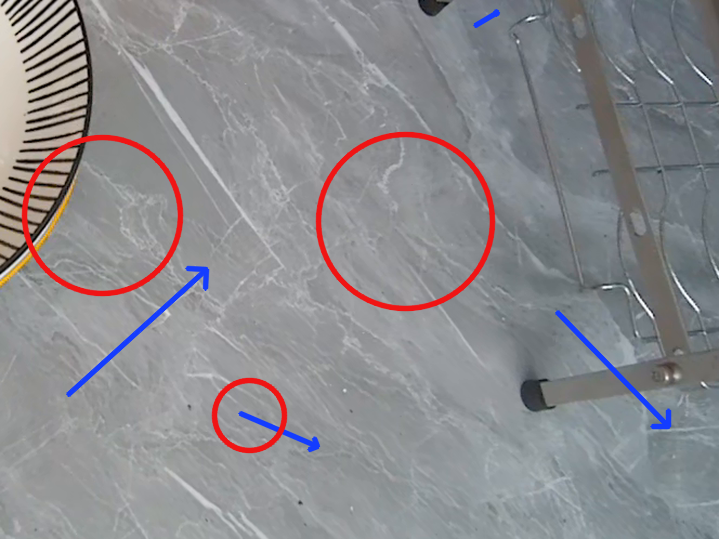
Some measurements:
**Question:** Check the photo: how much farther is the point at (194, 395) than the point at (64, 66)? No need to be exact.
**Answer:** I'd say 54 millimetres.

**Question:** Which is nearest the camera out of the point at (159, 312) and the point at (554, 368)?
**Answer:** That would be the point at (159, 312).

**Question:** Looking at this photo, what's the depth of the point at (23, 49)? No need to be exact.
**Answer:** That's 289 millimetres.

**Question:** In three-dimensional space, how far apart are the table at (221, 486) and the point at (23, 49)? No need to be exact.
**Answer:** roughly 207 millimetres

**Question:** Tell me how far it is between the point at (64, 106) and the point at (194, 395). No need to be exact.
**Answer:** Close to 140 millimetres.

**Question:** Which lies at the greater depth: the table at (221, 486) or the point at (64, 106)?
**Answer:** The table at (221, 486) is further away.

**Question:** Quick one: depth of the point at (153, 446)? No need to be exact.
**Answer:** That's 322 millimetres.

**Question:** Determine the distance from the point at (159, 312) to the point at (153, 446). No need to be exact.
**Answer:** About 58 millimetres, straight-line.

